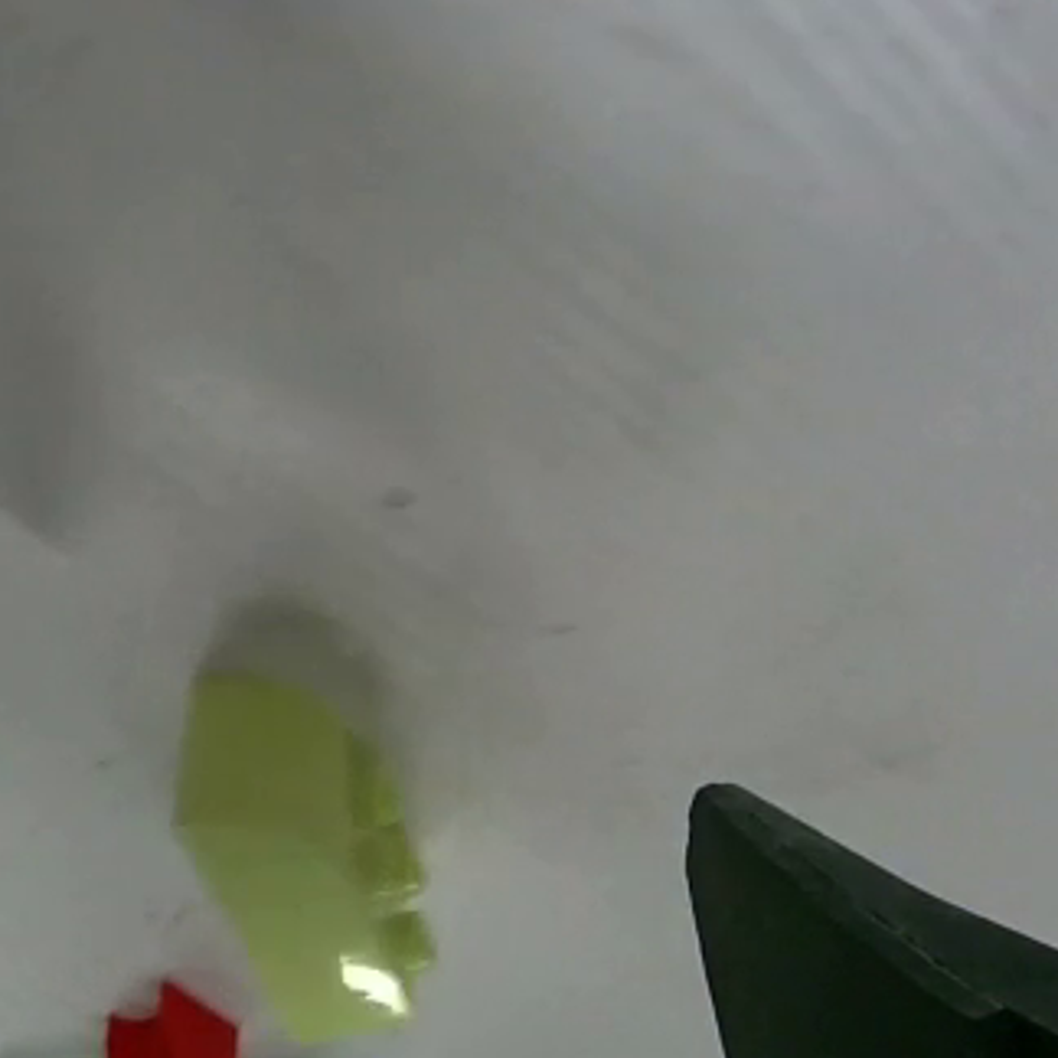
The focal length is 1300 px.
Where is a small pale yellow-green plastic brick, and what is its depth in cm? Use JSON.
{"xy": [292, 808], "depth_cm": 17.6}
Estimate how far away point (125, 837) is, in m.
0.21
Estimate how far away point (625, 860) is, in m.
0.22
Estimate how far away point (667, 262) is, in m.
0.16
